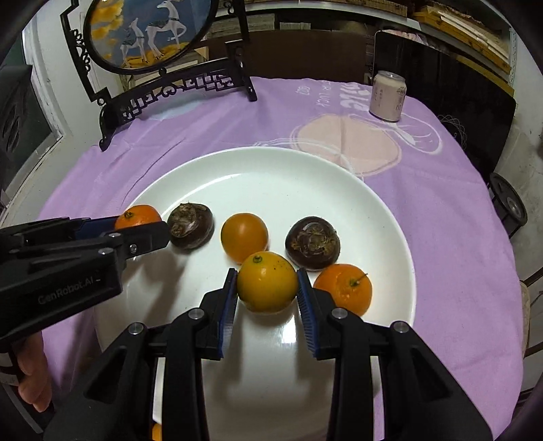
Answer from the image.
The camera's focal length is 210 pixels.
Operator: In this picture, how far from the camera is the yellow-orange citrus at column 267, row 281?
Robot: 102 mm.
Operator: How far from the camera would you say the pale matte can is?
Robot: 272 mm.
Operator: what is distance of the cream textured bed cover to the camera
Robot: No cream textured bed cover visible.
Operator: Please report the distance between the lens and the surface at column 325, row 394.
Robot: 100 mm.
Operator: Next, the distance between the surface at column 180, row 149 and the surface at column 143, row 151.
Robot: 92 mm.
